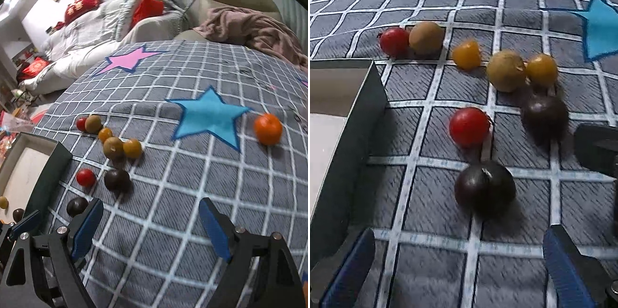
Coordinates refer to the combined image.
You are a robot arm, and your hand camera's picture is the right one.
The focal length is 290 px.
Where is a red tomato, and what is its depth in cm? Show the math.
Pixel: (469, 127)
Edge pixels: (454, 143), (483, 111)
Apparent span = √((483 − 454)² + (143 − 111)²) = 43 px
Actual span ≈ 2.4 cm
Distance = focal length × actual span ÷ apparent span = 290 × 2.4 ÷ 43 = 16.2 cm
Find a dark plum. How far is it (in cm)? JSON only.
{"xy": [484, 187], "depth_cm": 13.1}
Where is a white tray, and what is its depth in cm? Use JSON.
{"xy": [357, 132], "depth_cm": 14.9}
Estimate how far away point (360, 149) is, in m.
0.15
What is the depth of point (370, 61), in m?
0.16
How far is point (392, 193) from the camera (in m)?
0.15
